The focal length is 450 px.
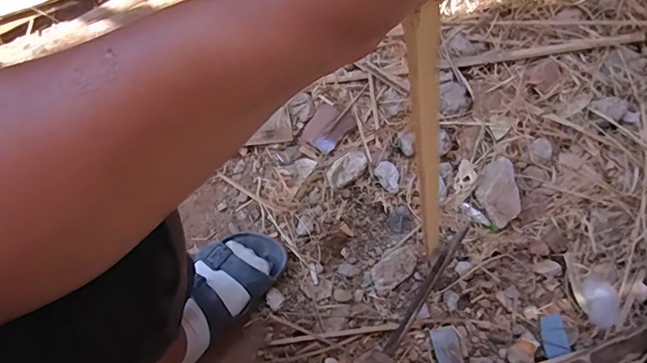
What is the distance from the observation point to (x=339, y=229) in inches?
28.87

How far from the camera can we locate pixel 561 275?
70.2 centimetres

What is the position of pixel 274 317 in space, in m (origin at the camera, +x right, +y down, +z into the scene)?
(-0.074, 0.202, 0.675)

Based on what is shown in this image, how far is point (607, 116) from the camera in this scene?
2.568 ft

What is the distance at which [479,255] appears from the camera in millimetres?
698

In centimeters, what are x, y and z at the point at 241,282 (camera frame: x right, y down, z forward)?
(-11.8, 14.4, 65.0)

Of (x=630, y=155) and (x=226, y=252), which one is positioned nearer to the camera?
(x=226, y=252)

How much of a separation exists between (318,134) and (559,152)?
0.41m

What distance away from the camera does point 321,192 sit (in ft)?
2.41

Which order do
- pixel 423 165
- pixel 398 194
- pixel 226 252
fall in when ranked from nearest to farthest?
1. pixel 423 165
2. pixel 226 252
3. pixel 398 194

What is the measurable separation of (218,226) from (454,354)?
1.352 ft

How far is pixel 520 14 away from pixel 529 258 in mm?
451

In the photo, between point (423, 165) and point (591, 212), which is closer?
point (423, 165)

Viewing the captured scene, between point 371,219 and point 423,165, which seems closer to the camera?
point 423,165

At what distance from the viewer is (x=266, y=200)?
2.375 feet

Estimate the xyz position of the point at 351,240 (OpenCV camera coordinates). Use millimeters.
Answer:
(46, 96, 739)

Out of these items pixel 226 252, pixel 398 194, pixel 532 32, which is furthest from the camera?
pixel 532 32

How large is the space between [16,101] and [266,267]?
517 millimetres

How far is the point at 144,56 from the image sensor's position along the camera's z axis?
178 mm

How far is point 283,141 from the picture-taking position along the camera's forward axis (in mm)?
745

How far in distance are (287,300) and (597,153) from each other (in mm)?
561

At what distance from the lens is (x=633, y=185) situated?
0.72 m

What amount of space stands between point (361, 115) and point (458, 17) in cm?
28.2
